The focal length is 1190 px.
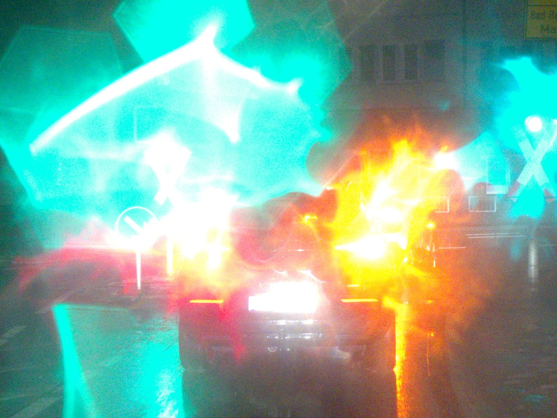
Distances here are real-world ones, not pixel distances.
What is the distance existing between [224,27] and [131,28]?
11.1 ft

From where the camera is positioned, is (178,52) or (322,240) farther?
(178,52)

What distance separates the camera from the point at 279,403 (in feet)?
30.3

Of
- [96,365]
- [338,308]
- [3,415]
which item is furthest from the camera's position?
[96,365]

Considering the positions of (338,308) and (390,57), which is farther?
(390,57)

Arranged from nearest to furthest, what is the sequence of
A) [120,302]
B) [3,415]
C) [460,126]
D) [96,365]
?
[3,415], [96,365], [120,302], [460,126]

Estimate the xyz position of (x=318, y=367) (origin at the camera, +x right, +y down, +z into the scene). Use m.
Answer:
(0.30, 1.19, 9.08)

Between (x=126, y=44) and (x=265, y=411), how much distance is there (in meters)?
34.3

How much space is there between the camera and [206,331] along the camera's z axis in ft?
30.2

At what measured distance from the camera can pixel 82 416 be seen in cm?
785

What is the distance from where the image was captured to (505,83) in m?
40.5

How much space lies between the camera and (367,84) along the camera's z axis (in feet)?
134

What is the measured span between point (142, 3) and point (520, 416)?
36.6 m

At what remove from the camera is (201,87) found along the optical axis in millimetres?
42054

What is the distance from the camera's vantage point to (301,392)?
29.7ft

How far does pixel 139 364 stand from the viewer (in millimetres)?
10234

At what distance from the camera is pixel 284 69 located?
137ft

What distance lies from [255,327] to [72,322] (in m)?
4.94

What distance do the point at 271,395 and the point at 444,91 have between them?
32.5 metres

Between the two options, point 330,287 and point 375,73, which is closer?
point 330,287

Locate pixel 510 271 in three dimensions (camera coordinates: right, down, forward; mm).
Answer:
(4006, 1076, 20600)

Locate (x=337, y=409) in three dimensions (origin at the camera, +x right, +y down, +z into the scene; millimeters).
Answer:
(447, 1495, 8989)

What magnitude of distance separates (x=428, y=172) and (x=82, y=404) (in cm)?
3335
